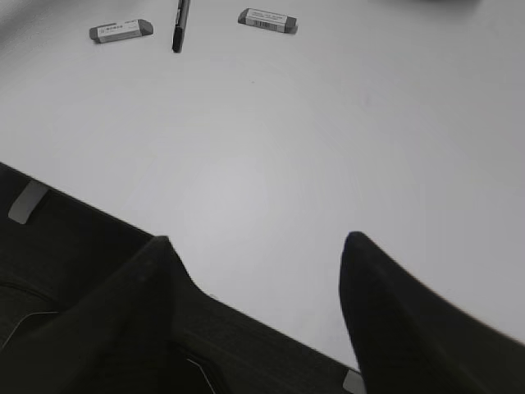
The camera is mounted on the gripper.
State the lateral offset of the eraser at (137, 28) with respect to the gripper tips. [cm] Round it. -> 12 cm to the left.
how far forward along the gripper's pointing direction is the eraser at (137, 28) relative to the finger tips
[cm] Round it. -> 36 cm.
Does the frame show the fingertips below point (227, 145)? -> Yes.
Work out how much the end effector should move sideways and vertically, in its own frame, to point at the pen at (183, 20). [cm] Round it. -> 8 cm to the left / 5 cm up.
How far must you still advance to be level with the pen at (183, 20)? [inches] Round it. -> 15 in.
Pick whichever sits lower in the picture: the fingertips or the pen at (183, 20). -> The fingertips.
